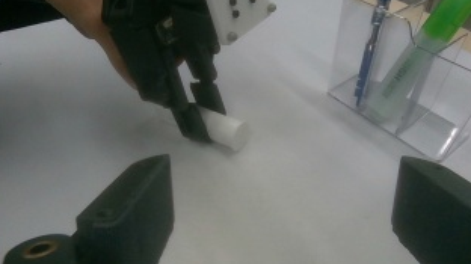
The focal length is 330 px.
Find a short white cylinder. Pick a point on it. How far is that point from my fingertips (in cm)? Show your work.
Where the fingertips would meet: pixel (279, 171), depth ≈ 11.2 cm
Short white cylinder: pixel (228, 130), depth ≈ 27.0 cm
Ahead = object depth - fingertip depth = 27.0 - 11.2 = 15.8 cm
Right of the fingertips ≈ -2.9 cm
Down from the fingertips ≈ -2.5 cm
Distance = √(ahead² + right² + down²) = √(15.8² + (-2.9)² + (-2.5)²) = 16.3 cm
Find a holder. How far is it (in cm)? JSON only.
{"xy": [459, 80], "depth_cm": 22.3}
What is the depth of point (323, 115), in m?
0.315
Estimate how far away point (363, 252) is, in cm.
22.1
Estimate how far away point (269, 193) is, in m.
0.254
